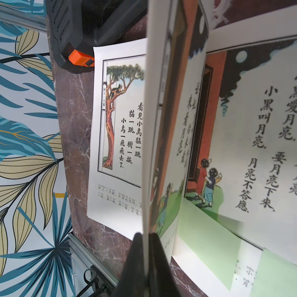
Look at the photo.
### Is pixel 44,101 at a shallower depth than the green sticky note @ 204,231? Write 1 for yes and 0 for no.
0

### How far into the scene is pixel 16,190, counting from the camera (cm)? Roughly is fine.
Close to 54 cm.

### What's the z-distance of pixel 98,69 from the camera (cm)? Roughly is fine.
About 27 cm.

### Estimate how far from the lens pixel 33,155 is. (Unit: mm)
Close to 578 mm.

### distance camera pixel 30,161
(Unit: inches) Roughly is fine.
Depth: 22 in.

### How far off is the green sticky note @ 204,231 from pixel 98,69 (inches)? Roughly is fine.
approx 10 in

